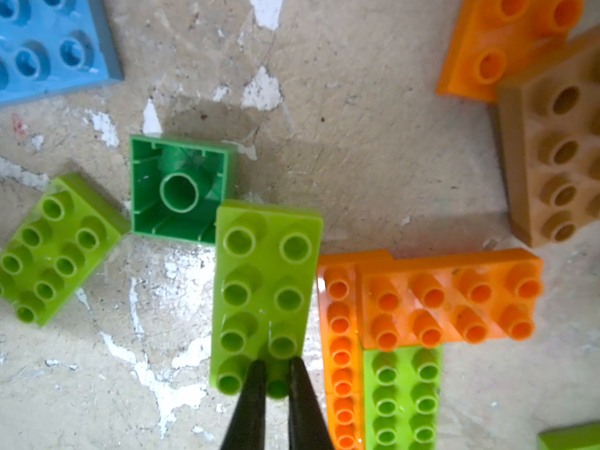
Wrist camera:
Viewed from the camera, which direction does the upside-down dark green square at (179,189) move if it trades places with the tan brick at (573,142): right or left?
Right.
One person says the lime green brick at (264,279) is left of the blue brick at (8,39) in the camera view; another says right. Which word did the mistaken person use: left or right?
Left.
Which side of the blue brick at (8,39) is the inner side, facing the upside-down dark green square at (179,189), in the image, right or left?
Right.
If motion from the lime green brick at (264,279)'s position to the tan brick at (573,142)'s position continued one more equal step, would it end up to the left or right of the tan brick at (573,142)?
Right.
